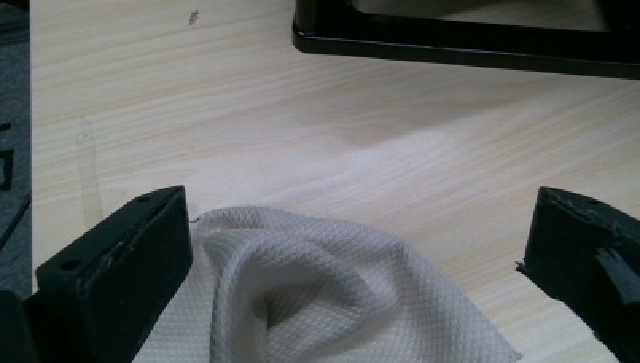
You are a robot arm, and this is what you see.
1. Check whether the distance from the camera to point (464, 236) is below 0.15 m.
no
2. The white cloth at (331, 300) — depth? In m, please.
roughly 0.152 m
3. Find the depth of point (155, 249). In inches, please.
roughly 3.0 in
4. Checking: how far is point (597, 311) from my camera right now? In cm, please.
roughly 6.8 cm
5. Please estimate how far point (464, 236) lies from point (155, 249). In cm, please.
roughly 15.9 cm
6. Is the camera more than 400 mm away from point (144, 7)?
no
